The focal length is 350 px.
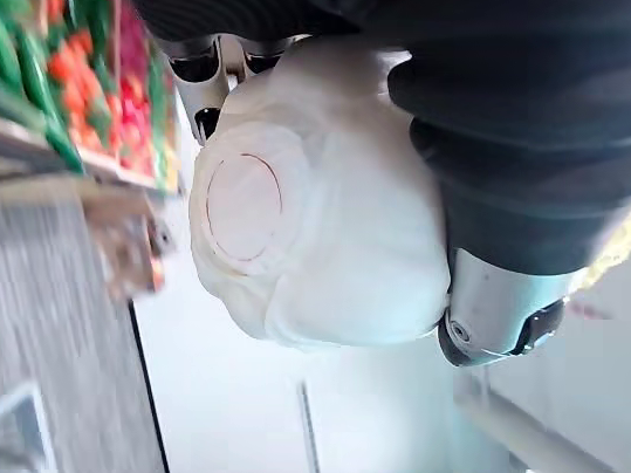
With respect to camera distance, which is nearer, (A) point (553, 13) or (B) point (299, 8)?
(A) point (553, 13)

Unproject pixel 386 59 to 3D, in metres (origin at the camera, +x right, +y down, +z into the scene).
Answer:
(0.017, -0.042, 0.085)

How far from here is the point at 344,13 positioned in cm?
6.2

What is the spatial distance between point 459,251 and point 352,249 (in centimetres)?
2.5

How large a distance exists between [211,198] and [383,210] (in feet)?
0.144

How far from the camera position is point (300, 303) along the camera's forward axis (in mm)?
89

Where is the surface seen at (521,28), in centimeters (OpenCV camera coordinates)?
(2.7, -2.7, 4.6)

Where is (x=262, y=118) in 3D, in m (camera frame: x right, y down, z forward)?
(-0.013, -0.029, 0.088)

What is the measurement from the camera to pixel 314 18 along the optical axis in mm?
82

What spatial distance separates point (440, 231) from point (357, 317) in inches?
1.12

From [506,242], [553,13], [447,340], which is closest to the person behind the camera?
[553,13]

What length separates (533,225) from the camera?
0.068 meters

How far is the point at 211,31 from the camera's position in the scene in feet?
0.292

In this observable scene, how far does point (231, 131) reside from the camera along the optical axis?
88 millimetres

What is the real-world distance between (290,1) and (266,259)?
2.27 inches

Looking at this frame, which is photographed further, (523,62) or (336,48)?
(336,48)

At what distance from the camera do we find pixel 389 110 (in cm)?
8.2

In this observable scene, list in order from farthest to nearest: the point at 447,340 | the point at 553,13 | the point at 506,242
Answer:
the point at 447,340, the point at 506,242, the point at 553,13

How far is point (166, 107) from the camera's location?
3.584 feet

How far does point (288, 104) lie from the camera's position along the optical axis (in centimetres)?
8.8

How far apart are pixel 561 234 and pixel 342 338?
0.170ft

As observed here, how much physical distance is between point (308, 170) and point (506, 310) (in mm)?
58

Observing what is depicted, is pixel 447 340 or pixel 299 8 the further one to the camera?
pixel 447 340
